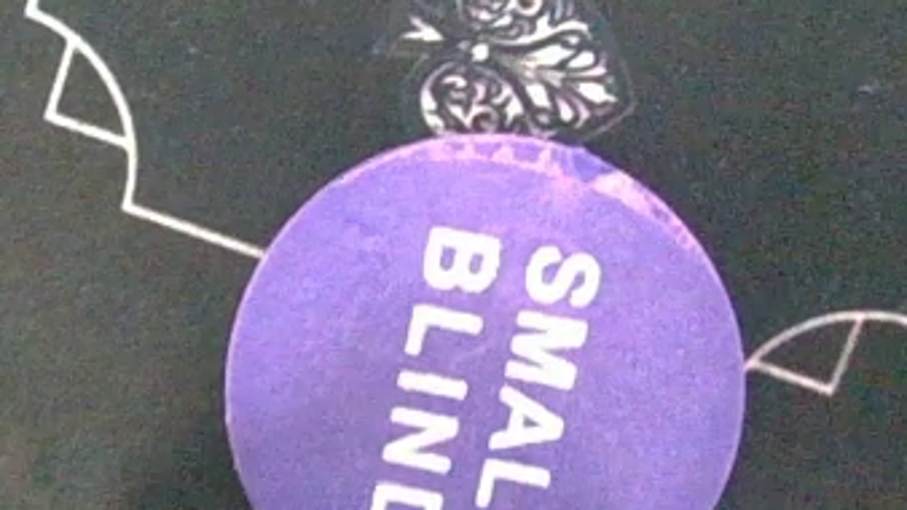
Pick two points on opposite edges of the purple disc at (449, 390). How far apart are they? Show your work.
Real size ≈ 4.5 cm
Opposite edges: (226, 390), (741, 390)
Size in the image = 741 - 226 = 515 px
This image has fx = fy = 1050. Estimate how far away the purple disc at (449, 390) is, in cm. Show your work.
Distance = focal length * real size / size in the image = 1050 * 4.5 / 515 = 9.2 cm
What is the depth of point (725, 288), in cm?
9.7
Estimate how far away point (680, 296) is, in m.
0.091
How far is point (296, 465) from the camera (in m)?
0.094
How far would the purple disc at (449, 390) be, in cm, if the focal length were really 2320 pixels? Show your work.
Distance = focal length * real size / size in the image = 2320 * 4.5 / 515 = 20.3 cm
